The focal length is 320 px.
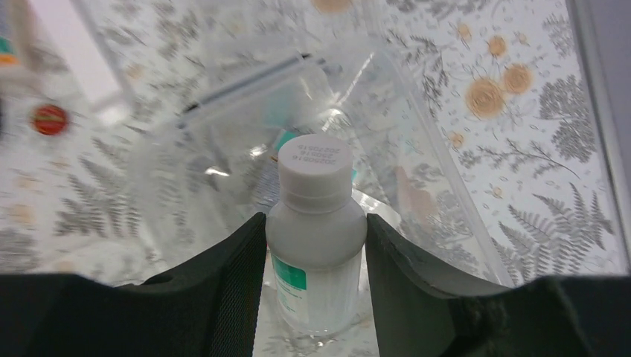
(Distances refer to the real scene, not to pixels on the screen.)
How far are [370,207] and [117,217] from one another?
225mm

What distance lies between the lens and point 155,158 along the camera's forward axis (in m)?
0.281

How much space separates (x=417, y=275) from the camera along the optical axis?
0.259 feet

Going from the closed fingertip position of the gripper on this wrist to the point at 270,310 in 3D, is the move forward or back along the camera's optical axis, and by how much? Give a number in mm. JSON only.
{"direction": "forward", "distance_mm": 140}

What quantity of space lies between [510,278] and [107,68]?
41.2 cm

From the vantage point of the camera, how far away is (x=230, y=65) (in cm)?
29.1

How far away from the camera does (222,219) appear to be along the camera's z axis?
0.941 feet

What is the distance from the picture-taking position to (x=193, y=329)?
5.9cm

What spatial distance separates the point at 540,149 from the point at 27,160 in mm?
476

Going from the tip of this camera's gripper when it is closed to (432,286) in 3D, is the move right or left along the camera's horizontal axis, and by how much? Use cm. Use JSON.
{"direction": "right", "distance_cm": 2.5}

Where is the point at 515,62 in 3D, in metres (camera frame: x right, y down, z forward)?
(0.200, -0.122, 0.323)

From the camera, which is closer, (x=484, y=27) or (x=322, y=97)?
(x=322, y=97)

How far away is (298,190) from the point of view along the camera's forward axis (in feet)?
0.388

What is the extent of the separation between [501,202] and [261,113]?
0.819 feet

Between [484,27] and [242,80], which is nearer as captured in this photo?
[242,80]

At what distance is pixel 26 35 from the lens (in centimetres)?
27.2

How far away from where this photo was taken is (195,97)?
0.940 feet

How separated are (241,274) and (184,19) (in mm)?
278

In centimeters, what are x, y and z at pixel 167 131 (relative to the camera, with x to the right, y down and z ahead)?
(-13.4, -4.5, 28.3)

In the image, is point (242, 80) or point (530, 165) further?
point (530, 165)

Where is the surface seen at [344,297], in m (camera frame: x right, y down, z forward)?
(0.012, 0.054, 0.151)

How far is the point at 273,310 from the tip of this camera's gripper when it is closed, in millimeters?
176

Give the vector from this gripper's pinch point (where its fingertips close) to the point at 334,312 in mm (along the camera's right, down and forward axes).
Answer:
(8, 44, 5)

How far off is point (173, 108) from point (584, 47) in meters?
0.417

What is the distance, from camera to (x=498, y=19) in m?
0.323
